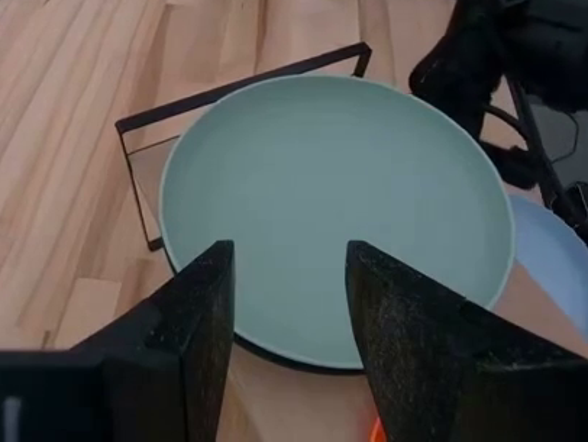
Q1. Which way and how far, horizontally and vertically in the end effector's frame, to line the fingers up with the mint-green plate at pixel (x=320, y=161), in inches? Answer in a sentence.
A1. It's 1.3 inches to the right and 1.4 inches down in the gripper's frame.

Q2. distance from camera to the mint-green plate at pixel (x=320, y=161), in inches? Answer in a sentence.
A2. The mint-green plate appears at a camera distance of 12.1 inches.

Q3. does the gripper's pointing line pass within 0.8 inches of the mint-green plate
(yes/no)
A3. no

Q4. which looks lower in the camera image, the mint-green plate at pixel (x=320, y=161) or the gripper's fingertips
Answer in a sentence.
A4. The gripper's fingertips are lower in the camera image.

